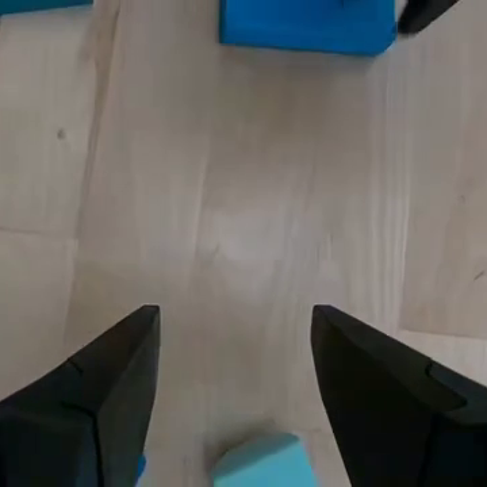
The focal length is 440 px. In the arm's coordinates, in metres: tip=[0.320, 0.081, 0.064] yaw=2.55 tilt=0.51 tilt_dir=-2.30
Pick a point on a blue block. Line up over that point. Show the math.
Blue block: at (268, 461)
Going straight down, the gripper lands at: (208, 316)
Error right in the image ≈ 0.022 m
Error up in the image ≈ -0.053 m
Image right, in the arm's axes = (cos(yaw), sin(yaw)) = (cos(2.55), sin(2.55)) = (-0.830, 0.558)
Image up, in the arm's axes = (-sin(yaw), cos(yaw)) = (-0.558, -0.830)
Move = error right × image right + error up × image up = 0.022 × (-0.830, 0.558) + (-0.053) × (-0.558, -0.830) = (0.011, 0.056) m
Goal = tip + move = (0.320, 0.081) + (0.011, 0.056) = (0.331, 0.137) m
Distance to move = √(0.011² + 0.056²) = 0.057 m
Lined up to begin with (within 0.02 m)? 0.057 ≥ 0.02, so no
